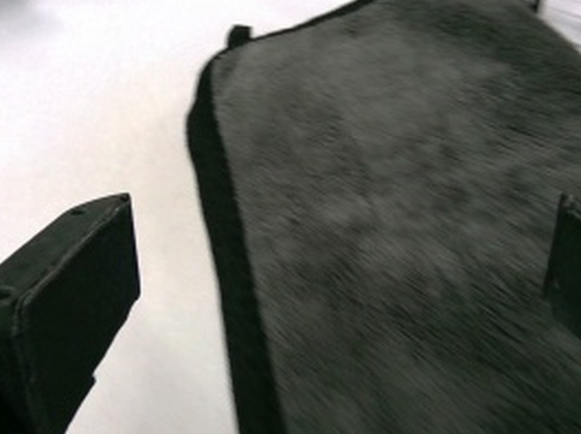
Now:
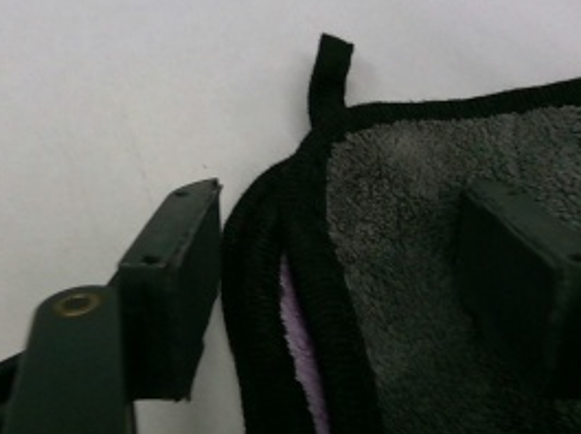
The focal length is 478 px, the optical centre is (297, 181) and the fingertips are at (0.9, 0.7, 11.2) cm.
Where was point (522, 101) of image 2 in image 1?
[315, 20]
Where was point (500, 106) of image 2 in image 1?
[304, 24]
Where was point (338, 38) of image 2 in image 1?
[240, 25]
